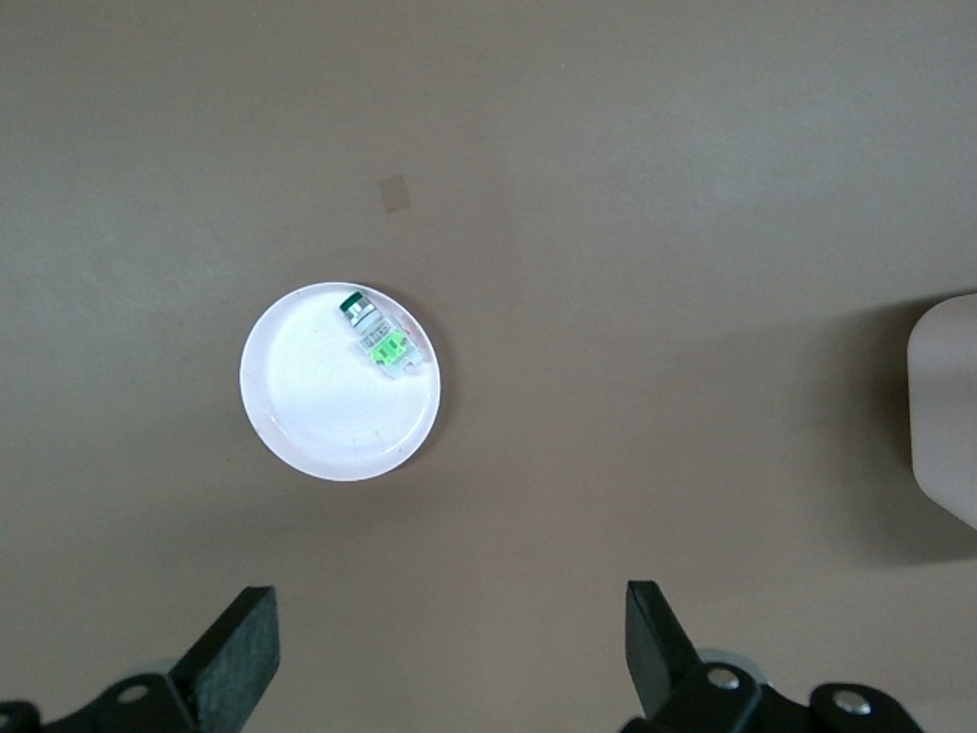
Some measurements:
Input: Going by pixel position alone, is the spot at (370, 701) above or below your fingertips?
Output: below
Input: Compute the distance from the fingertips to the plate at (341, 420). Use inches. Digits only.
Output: 16.5
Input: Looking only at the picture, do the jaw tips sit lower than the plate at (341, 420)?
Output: yes
